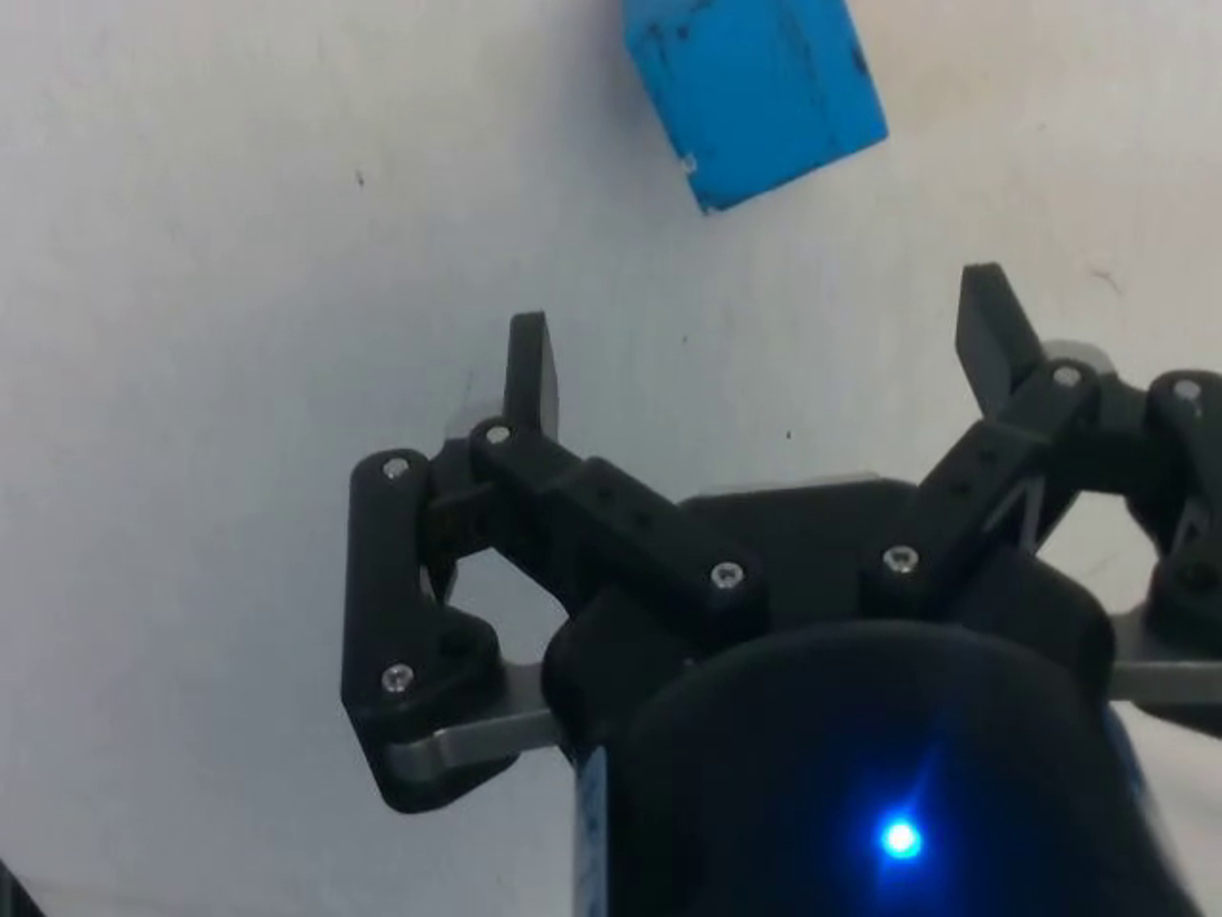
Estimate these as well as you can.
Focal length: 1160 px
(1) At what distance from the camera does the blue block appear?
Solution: approximately 27.6 centimeters
